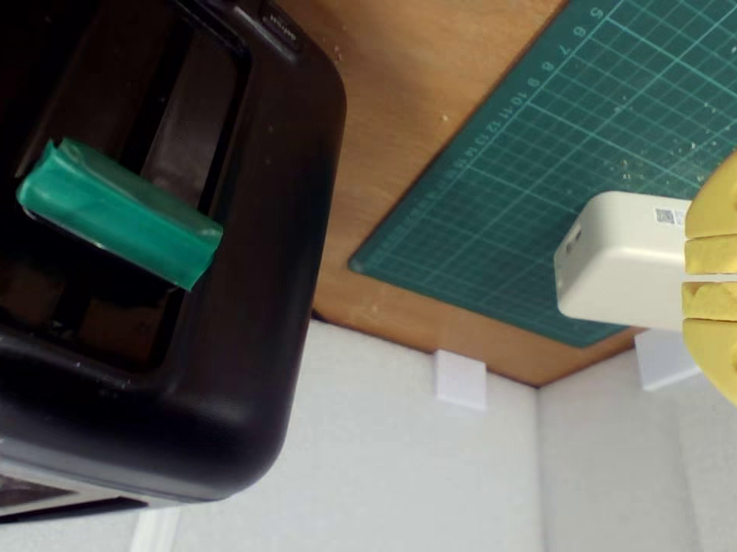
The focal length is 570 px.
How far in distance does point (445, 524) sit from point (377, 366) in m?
0.206

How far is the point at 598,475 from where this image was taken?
68.7 centimetres

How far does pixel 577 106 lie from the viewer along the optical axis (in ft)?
1.394

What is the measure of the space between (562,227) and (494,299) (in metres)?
0.142

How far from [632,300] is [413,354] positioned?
0.330 meters

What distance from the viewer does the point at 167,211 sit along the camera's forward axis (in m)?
0.212

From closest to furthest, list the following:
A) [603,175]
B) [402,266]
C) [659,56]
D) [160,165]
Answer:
[160,165] → [659,56] → [603,175] → [402,266]

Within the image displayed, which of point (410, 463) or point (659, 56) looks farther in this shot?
point (410, 463)

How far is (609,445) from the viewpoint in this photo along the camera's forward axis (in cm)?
68.7

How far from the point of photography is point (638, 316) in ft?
1.723

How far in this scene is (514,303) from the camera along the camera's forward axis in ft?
2.150

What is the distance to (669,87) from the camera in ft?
1.317

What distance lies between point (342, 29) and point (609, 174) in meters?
0.247

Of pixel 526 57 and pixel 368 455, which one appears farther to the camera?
pixel 368 455

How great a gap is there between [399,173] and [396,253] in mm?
116

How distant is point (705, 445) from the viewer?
1.901ft

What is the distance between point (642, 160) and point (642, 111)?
0.050 meters

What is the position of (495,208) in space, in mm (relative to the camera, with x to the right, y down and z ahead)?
(118, -63, 528)

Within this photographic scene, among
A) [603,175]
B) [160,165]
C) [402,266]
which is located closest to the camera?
[160,165]

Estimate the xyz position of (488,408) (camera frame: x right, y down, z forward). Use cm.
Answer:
(16.7, 18.4, 78.6)

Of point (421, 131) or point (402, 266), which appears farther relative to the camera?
point (402, 266)

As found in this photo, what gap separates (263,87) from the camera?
0.313 meters

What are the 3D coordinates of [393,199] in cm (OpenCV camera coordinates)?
(2.4, -7.3, 53.9)
